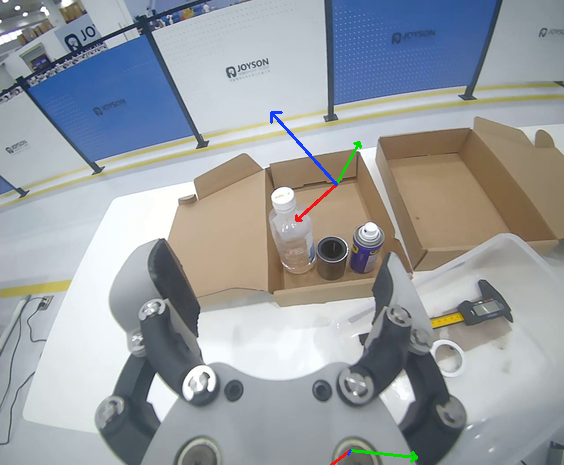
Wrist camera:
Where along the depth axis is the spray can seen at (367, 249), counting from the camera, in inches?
12.2
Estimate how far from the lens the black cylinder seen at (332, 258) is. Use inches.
13.0
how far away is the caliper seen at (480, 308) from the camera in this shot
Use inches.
11.7
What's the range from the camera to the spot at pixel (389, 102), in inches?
84.8
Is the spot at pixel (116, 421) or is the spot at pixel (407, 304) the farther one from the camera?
spot at pixel (407, 304)
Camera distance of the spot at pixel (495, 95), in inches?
76.7
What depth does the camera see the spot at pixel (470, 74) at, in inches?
74.4
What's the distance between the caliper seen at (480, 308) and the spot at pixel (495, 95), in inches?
119.9
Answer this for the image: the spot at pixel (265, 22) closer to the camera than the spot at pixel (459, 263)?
No
